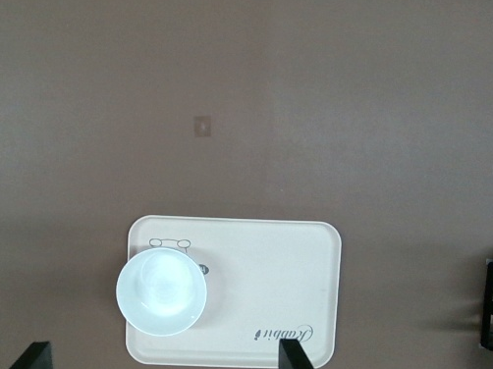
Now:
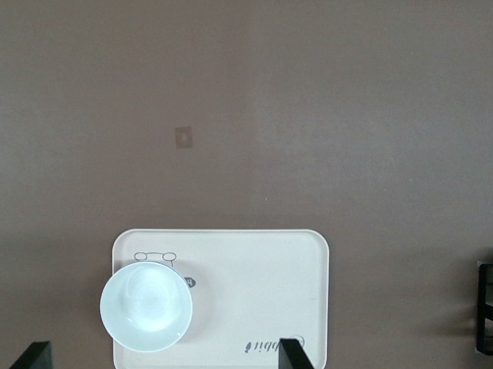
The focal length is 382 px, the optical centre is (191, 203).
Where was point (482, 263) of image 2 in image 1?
[491, 261]
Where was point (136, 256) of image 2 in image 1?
[151, 242]
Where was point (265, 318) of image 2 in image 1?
[276, 307]
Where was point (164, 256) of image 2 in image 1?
[179, 243]
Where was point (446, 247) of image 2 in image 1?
[456, 244]
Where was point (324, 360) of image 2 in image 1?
[331, 350]
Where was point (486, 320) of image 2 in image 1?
[492, 316]
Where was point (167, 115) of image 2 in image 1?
[187, 103]
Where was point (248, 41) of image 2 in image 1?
[270, 32]
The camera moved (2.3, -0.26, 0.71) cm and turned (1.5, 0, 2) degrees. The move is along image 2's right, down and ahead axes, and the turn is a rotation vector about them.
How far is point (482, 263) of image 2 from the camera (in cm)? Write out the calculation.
In image 1: (491, 261)
Lens distortion: small
Without the rotation = (491, 261) rotated by (-1.5, 0, -2) degrees = (494, 261)
Shift in x = 494 − 482 = 12 px
Pixels from centre = 494 − 191 = 303 px
Depth = (focal length × move right − pixels from centre × move ahead) ÷ shift = (382 × 2.3 − 303 × 0.71) ÷ 12 = (878.6 − 215.13) ÷ 12 = 663.47 ÷ 12 = 55.3 cm
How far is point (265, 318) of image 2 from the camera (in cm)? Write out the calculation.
In image 1: (276, 307)
Lens distortion: small
Without the rotation = (276, 307) rotated by (-1.5, 0, -2) degrees = (280, 315)
Shift in x = 280 − 265 = 15 px
Pixels from centre = 280 − 191 = 89 px
Depth = (focal length × move right − pixels from centre × move ahead) ÷ shift = (382 × 2.3 − 89 × 0.71) ÷ 15 = (878.6 − 63.19) ÷ 15 = 815.41 ÷ 15 = 54.4 cm
